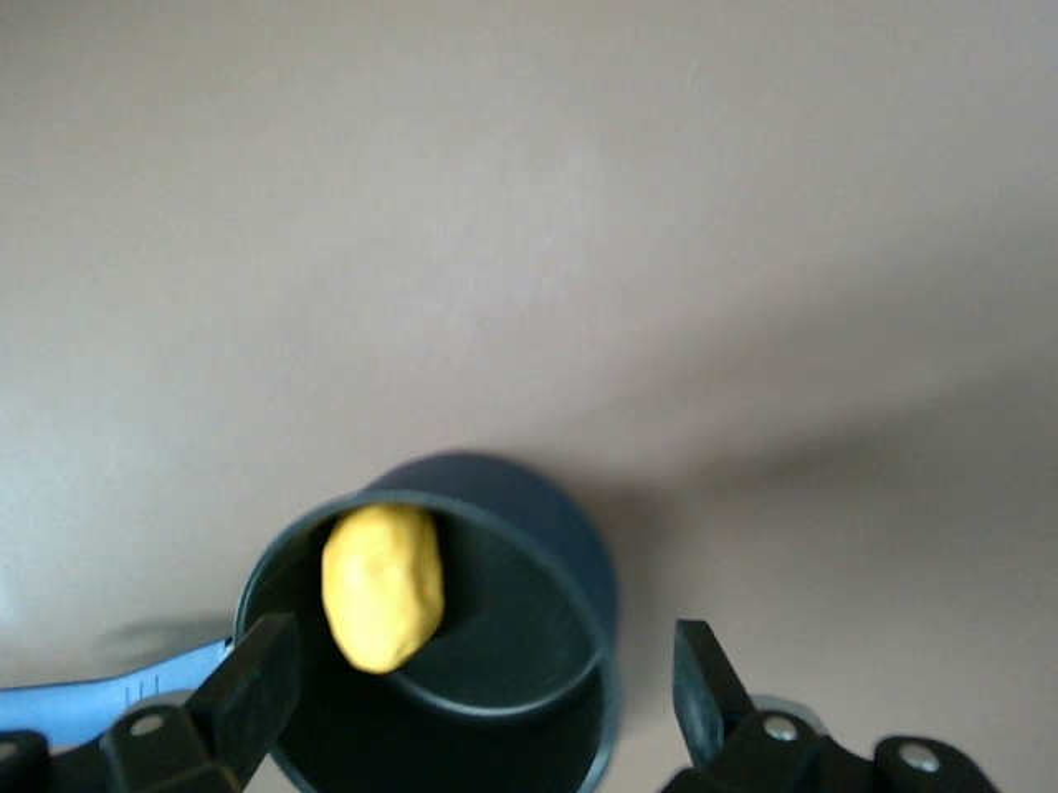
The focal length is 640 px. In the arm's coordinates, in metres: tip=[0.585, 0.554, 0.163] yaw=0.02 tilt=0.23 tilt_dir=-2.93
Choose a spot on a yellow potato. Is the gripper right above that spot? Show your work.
Yellow potato: at (384, 595)
Going straight down, the gripper lands at: (583, 465)
Error right in the picture ≈ -0.084 m
Error up in the picture ≈ -0.051 m
Picture right, in the arm's axes = (cos(yaw), sin(yaw)) = (cos(0.02), sin(0.02)) = (1.000, 0.020)
Picture up, in the arm's axes = (-sin(yaw), cos(yaw)) = (-0.020, 1.000)
Move = error right × picture right + error up × picture up = -0.084 × (1.000, 0.020) + (-0.051) × (-0.020, 1.000) = (-0.083, -0.053) m
Target = tip + move = (0.585, 0.554) + (-0.083, -0.053) = (0.502, 0.501) m
Distance to move = √((-0.083)² + (-0.053)²) = 0.098 m
Lined up (within 0.02 m)? 0.098 ≥ 0.02, so no
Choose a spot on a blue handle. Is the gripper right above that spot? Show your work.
Blue handle: at (68, 711)
Going straight down, the gripper lands at: (583, 465)
Error right in the picture ≈ -0.226 m
Error up in the picture ≈ -0.102 m
Picture right, in the arm's axes = (cos(yaw), sin(yaw)) = (cos(0.02), sin(0.02)) = (1.000, 0.020)
Picture up, in the arm's axes = (-sin(yaw), cos(yaw)) = (-0.020, 1.000)
Move = error right × picture right + error up × picture up = -0.226 × (1.000, 0.020) + (-0.102) × (-0.020, 1.000) = (-0.224, -0.107) m
Target = tip + move = (0.585, 0.554) + (-0.224, -0.107) = (0.361, 0.447) m
Distance to move = √((-0.224)² + (-0.107)²) = 0.248 m
Lined up (within 0.02 m)? 0.248 ≥ 0.02, so no
